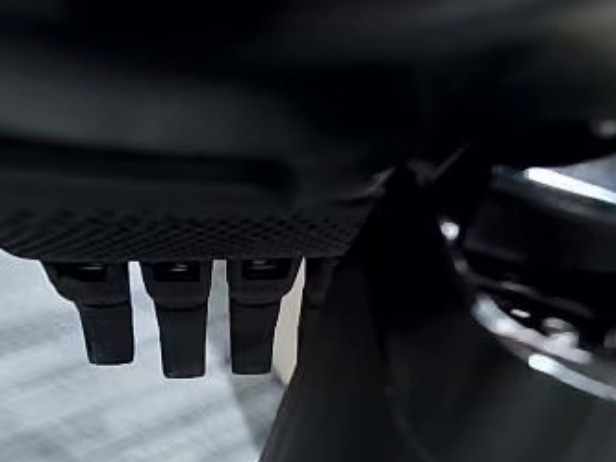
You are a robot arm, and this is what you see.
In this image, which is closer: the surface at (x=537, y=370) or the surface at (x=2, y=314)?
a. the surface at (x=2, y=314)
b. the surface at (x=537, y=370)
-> b
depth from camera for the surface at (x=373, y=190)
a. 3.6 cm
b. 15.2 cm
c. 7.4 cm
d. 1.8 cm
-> c
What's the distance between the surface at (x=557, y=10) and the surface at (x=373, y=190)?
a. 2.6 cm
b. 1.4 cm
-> a
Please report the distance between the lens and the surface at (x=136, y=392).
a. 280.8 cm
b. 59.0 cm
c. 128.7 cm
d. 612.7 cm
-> b
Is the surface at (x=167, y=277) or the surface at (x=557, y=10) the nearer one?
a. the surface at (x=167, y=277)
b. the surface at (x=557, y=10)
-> b
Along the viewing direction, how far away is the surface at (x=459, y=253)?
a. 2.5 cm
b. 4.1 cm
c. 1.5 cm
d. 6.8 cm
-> d
